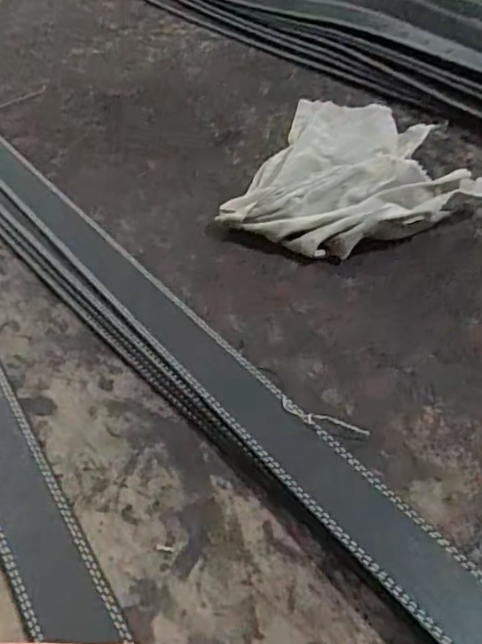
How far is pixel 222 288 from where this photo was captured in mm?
376

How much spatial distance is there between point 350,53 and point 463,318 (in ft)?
1.184

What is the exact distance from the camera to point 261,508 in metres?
0.270

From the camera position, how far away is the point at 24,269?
399 millimetres

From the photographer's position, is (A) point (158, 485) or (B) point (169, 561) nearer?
(B) point (169, 561)

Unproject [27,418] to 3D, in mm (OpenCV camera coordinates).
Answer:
(-109, 49, 311)

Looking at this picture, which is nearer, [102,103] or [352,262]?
[352,262]

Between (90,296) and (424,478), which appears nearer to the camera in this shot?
(424,478)

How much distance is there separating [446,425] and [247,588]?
12.5 centimetres

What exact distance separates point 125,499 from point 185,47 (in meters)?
0.579

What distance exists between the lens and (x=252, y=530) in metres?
0.263

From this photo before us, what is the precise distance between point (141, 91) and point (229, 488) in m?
0.444

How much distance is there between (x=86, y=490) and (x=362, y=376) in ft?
0.494

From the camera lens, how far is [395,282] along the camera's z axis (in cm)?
37.4

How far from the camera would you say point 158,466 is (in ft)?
0.941

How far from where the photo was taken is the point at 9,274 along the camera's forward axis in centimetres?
39.6

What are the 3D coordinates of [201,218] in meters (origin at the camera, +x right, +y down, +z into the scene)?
(-0.028, -0.072, 0.427)

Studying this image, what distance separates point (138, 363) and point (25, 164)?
230mm

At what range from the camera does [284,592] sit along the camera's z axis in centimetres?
24.3

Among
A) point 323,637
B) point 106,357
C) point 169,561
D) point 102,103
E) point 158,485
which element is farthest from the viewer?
point 102,103

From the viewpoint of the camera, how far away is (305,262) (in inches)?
15.52

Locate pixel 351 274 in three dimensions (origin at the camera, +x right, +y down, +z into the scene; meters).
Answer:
(0.069, -0.030, 0.384)

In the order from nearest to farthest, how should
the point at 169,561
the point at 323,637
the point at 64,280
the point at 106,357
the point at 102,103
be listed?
the point at 323,637 → the point at 169,561 → the point at 106,357 → the point at 64,280 → the point at 102,103
